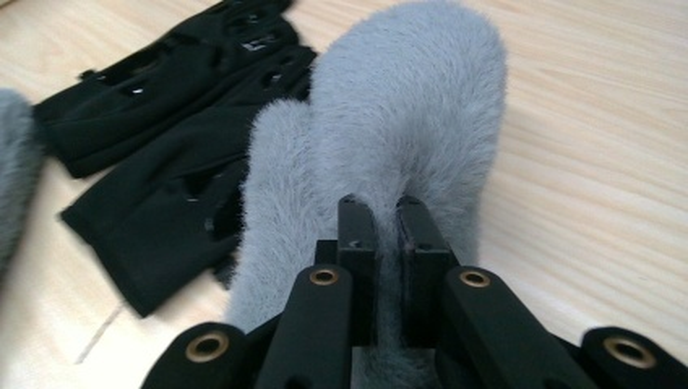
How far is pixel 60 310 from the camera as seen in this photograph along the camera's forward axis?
179 mm

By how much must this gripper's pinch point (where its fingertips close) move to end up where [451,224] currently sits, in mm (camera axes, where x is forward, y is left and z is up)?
(0, -26, -3)

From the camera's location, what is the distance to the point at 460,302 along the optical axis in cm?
6.2

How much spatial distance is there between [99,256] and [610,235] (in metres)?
0.257

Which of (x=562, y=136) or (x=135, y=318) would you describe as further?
(x=562, y=136)

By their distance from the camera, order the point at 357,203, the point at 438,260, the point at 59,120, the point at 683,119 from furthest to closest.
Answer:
the point at 59,120 → the point at 683,119 → the point at 357,203 → the point at 438,260

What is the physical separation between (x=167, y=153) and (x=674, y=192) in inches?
10.67

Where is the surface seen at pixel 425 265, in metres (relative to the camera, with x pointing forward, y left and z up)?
(0.074, -0.017, -0.015)

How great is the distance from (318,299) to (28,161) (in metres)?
0.244

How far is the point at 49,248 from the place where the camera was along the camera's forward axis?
19.8 centimetres

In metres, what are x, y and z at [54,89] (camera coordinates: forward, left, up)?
(0.269, 0.222, 0.080)

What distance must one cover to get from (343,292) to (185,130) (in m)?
0.181

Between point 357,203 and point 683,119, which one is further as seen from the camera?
point 683,119

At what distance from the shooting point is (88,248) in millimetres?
195

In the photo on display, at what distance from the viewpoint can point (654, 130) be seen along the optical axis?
199 mm

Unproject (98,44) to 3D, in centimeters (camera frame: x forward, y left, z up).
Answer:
(29.3, 20.5, 12.5)

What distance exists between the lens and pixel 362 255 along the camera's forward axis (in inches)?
2.95

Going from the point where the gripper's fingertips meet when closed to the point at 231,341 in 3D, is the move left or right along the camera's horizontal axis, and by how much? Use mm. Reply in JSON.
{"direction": "left", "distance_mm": 27}

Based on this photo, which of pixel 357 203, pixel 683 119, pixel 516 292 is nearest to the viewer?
pixel 357 203

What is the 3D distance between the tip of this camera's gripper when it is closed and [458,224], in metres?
0.029

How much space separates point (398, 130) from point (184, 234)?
0.131m

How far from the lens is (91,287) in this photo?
0.183 m

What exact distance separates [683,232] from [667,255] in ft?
0.053

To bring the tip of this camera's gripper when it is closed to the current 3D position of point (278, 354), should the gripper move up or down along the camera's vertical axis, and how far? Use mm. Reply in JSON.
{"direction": "down", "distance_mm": 17}

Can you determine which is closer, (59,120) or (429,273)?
(429,273)

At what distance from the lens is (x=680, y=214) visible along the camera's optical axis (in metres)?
0.173

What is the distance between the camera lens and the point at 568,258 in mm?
168
